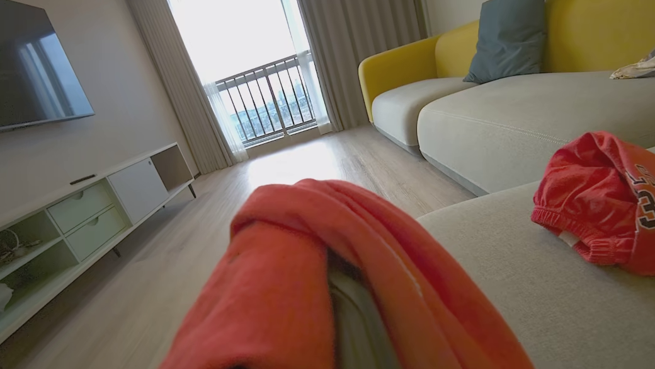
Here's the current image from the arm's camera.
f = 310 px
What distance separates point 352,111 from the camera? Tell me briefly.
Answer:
The camera is 3.53 m from point 352,111.
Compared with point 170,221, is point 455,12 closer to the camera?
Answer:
no
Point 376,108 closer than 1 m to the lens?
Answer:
no
